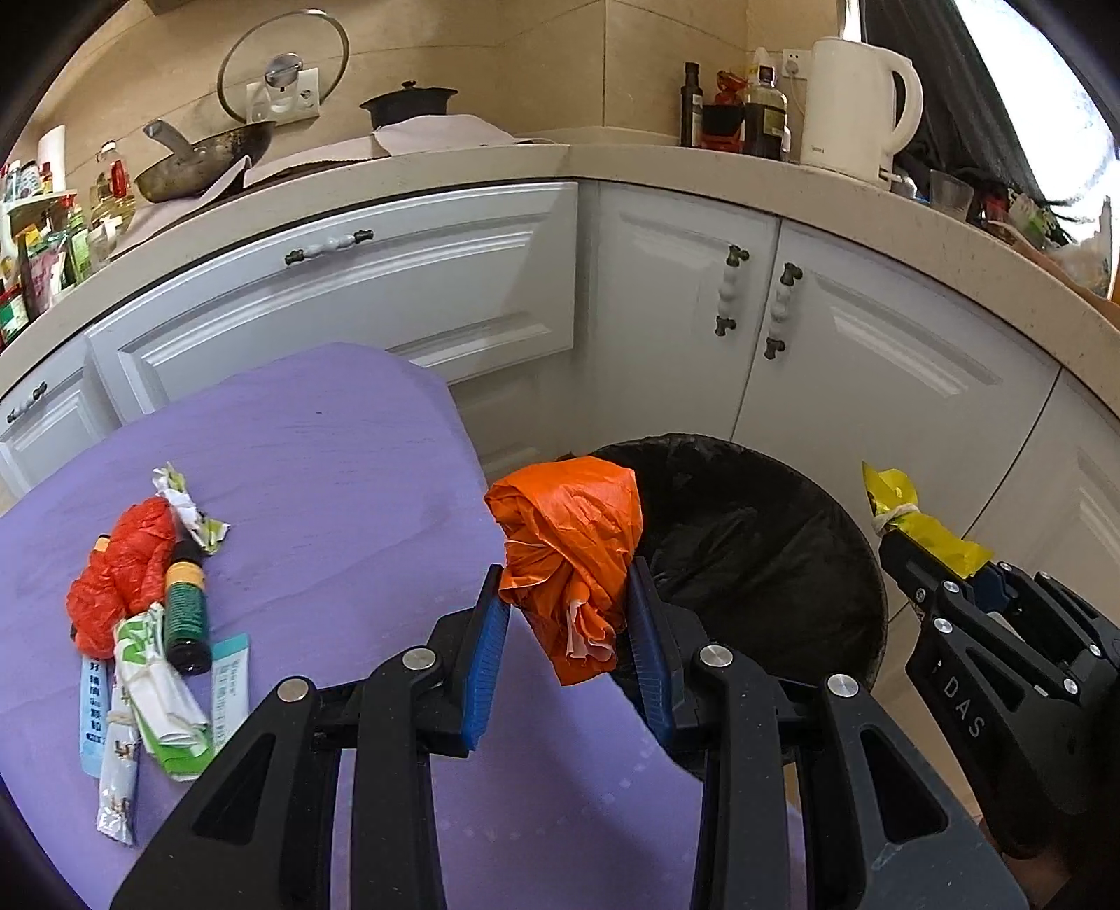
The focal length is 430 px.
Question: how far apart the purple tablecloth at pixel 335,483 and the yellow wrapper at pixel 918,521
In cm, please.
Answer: 28.4 centimetres or so.

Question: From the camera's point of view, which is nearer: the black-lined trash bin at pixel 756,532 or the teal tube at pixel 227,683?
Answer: Going with the teal tube.

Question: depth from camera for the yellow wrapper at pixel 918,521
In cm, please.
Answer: It's roughly 13.8 centimetres from the lens.

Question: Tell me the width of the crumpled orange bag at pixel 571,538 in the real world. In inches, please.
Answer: Somewhere near 1.3 inches.

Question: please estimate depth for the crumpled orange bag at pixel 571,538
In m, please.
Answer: Looks like 0.101 metres.

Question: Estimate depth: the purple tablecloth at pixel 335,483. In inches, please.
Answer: 8.1 inches from the camera.

